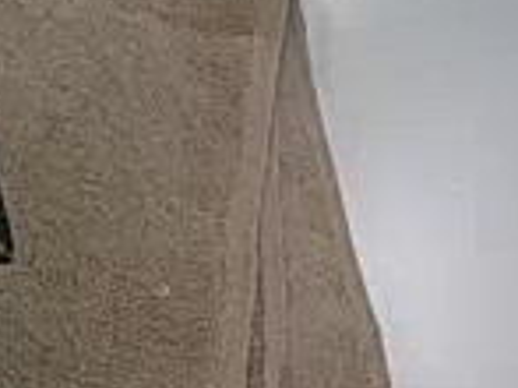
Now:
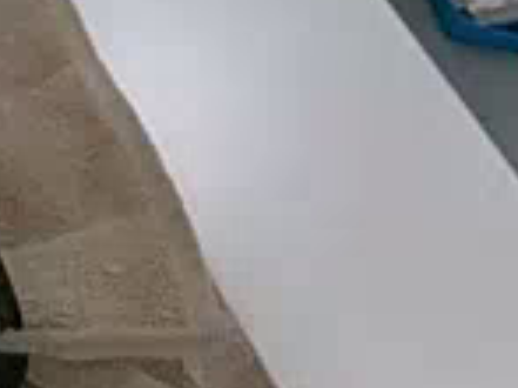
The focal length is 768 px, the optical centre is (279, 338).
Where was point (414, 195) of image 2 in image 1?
out of view
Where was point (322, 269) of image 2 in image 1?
out of view
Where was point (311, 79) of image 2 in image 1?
out of view
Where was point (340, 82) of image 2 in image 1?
out of view
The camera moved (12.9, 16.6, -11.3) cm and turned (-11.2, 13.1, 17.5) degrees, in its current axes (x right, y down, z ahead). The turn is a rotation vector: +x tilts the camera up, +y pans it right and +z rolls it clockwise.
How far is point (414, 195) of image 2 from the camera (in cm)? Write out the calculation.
Match in image 1: out of view, so can't triangulate
Estimated depth ≈ 41.8 cm
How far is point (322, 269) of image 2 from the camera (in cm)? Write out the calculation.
Match in image 1: out of view, so can't triangulate
Estimated depth ≈ 36.6 cm
